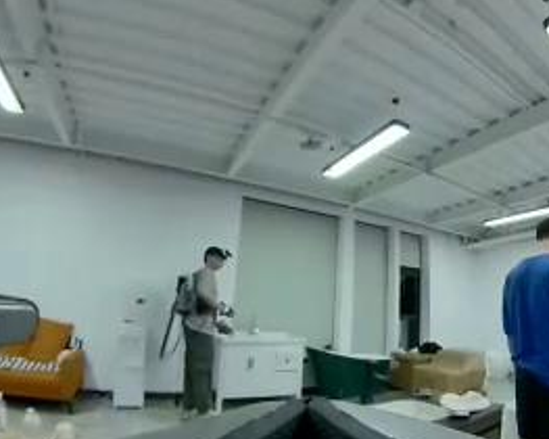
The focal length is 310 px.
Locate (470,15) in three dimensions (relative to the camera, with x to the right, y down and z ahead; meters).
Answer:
(1.127, -1.251, 1.520)

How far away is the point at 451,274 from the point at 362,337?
2.050 meters

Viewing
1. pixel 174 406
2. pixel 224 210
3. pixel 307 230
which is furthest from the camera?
pixel 307 230

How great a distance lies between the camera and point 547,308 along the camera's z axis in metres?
1.003

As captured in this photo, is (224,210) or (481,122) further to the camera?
(224,210)

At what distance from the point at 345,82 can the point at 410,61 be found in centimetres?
51.9

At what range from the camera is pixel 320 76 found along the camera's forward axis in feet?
7.530

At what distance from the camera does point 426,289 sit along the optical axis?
4730 mm

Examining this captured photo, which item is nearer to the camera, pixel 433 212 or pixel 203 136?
pixel 203 136

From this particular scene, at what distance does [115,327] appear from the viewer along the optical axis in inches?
121.05

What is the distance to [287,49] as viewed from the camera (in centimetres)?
206.9

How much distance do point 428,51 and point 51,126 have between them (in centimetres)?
367.8

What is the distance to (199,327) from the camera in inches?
103.81

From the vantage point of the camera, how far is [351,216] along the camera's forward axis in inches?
179.88

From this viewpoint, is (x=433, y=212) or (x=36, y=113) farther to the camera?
(x=433, y=212)

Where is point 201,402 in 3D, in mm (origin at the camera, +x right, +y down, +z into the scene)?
(-696, 1639, 2582)

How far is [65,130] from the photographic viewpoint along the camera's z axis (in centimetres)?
290.3

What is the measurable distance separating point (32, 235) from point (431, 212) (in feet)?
17.839

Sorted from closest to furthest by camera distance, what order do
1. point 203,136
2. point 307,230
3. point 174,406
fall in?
point 174,406 → point 203,136 → point 307,230

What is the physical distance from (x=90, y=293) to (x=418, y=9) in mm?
3705

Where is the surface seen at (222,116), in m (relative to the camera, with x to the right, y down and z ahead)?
(-0.497, -0.974, 2.940)

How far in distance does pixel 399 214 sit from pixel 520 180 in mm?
1871

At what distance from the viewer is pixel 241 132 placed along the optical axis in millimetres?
3208
